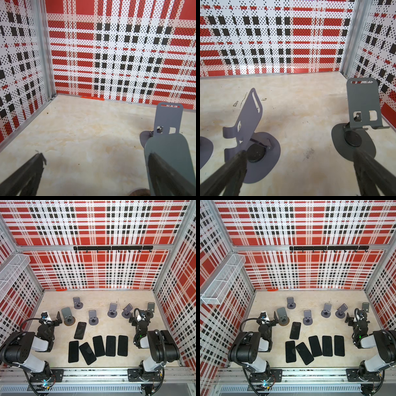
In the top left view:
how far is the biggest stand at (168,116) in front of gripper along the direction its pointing ~14.4 centimetres
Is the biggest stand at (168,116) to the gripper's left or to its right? right
